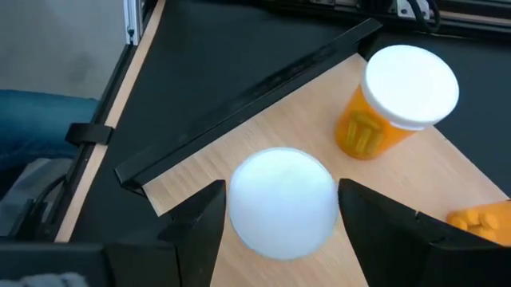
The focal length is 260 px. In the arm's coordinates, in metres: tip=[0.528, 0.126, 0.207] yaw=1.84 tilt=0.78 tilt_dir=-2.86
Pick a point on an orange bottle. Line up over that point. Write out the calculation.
Orange bottle: at (281, 203)
Spot straight below the gripper: (281, 188)
Offset right in the image ≈ -0.001 m
Offset up in the image ≈ -0.008 m
Image right, in the arm's axes = (cos(yaw), sin(yaw)) = (cos(1.84), sin(1.84)) = (-0.266, 0.964)
Image up, in the arm's axes = (-sin(yaw), cos(yaw)) = (-0.964, -0.266)
Move = offset right × image right + offset up × image up = -0.001 × (-0.266, 0.964) + (-0.008) × (-0.964, -0.266) = (0.008, 0.001) m
New position = tip + move = (0.528, 0.126) + (0.008, 0.001) = (0.536, 0.127) m
Length of the move = √(0.008² + 0.001²) = 0.008 m
Already lined up (within 0.02 m)? 0.008 < 0.02, so yes
